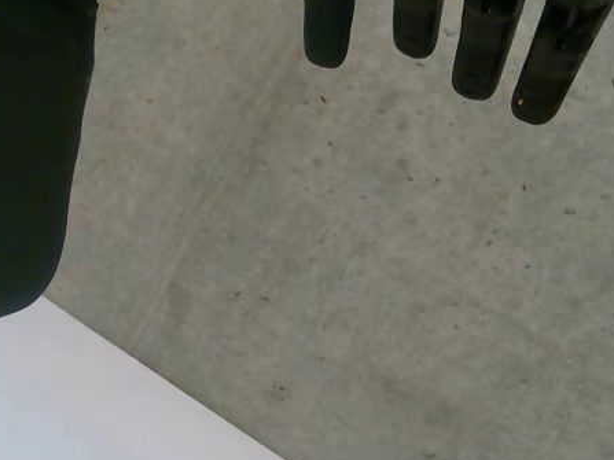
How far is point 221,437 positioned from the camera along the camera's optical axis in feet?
2.192

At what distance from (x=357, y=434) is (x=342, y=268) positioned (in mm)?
211

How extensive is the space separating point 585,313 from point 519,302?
74mm

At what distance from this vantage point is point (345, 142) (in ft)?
2.234

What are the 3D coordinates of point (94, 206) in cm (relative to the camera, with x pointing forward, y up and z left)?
(75.8, 3.2, 29.8)

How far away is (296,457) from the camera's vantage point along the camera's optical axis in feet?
2.278

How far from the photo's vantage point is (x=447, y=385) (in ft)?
2.146

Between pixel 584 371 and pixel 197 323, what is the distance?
48.3 centimetres

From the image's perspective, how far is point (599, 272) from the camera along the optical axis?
617 millimetres

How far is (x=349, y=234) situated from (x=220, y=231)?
172 mm

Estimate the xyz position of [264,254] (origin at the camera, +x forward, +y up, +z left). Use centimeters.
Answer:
(70.4, -3.2, 5.5)

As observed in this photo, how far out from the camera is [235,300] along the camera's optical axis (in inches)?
28.08

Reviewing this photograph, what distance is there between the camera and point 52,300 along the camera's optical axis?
0.773 m

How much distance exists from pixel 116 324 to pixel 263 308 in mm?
216

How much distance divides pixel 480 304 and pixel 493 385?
0.099m

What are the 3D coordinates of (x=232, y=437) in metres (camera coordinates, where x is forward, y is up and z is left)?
(0.682, -0.264, 0.094)

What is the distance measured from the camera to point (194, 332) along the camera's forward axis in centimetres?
72.5

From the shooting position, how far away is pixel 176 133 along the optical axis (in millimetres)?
731
